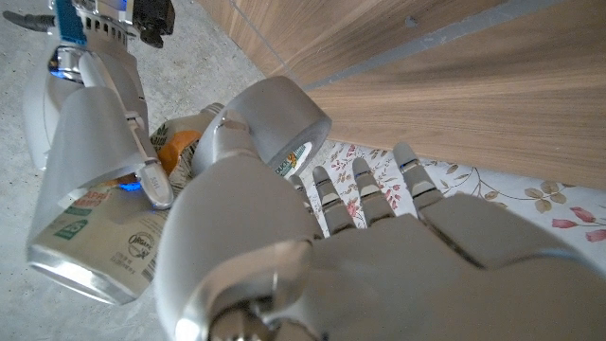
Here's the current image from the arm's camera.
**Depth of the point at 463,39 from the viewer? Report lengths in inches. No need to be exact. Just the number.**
10

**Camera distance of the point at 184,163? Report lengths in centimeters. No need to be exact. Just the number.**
17

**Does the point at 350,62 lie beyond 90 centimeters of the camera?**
no

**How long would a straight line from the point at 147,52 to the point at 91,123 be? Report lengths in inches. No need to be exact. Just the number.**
29

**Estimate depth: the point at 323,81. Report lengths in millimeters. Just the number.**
545

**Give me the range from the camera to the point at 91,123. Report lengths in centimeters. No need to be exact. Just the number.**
13

